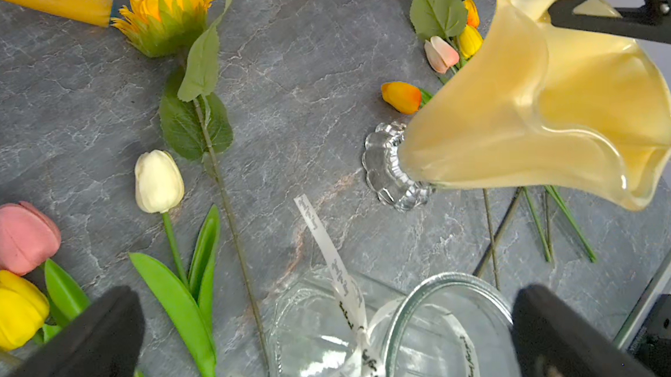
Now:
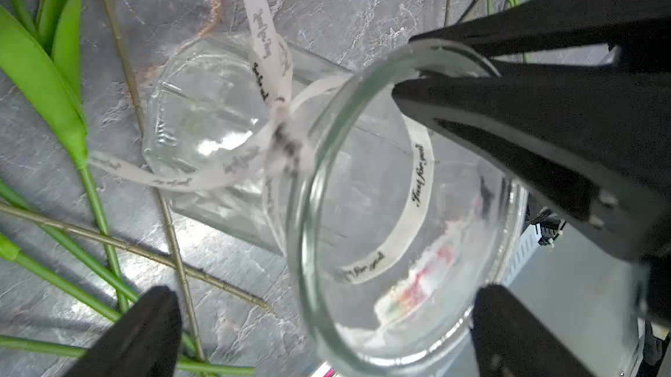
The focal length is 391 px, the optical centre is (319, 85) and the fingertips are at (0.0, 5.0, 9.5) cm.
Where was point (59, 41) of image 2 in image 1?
[202, 292]
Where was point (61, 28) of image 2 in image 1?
[204, 282]
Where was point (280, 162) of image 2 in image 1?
[370, 374]
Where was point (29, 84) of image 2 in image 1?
[185, 329]
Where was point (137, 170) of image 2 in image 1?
out of view
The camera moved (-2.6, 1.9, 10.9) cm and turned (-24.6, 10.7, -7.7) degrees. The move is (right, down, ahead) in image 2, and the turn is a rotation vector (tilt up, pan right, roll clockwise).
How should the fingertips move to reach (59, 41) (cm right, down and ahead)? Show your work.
Match in image 1: (202, 292)
Lens distortion: small
Corrected for the turn = (202, 292) rotated by (24.6, -10.7, 7.7) degrees = (119, 94)
Disparity in x = 119 - 59 = 60 px
Pixels from centre = 119 - 319 = -200 px
Depth = (focal length * move right - pixels from centre * move ahead) / disparity = (391 * (-2.6) - (-200) * 10.9) / 60 = (-1016.6 - (-2180)) / 60 = 1163.4 / 60 = 19.4 cm
Right of the camera ~ -13.0 cm
Down from the camera ~ -2.0 cm
From the fingertips = (right, down, depth) - fingertips = (-13.0, -2.0, 19.4) - (0.0, 5.0, 9.5) = (-13.0, -7.0, 9.9) cm
Would the fingertips close on that exact spot? no
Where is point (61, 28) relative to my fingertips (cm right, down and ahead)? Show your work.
Match in image 1: (204, 282)
Lens distortion: small
Corrected for the turn = (204, 282) rotated by (24.6, -10.7, 7.7) degrees = (121, 86)
Disparity in x = 121 - 61 = 60 px
Pixels from centre = 121 - 319 = -198 px
Depth = (focal length * move right - pixels from centre * move ahead) / disparity = (391 * (-2.6) - (-198) * 10.9) / 60 = (-1016.6 - (-2158.2)) / 60 = 1141.6 / 60 = 19.0 cm
Right of the camera ~ -12.6 cm
Down from the camera ~ -2.6 cm
From the fingertips = (right, down, depth) - fingertips = (-12.6, -2.6, 19.0) - (0.0, 5.0, 9.5) = (-12.6, -7.6, 9.5) cm
Would the fingertips close on that exact spot? no
